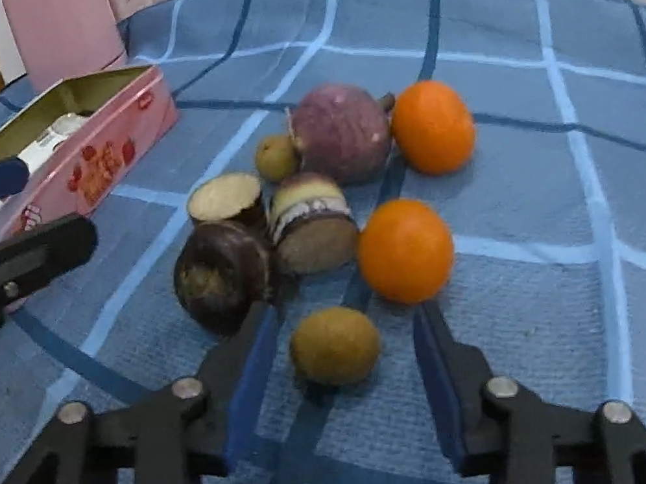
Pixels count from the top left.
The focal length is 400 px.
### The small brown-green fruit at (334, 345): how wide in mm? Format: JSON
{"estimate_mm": 30}

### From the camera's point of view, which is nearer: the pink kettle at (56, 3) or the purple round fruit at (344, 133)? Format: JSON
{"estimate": "purple round fruit"}

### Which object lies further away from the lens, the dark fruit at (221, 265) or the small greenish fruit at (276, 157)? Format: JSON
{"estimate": "small greenish fruit"}

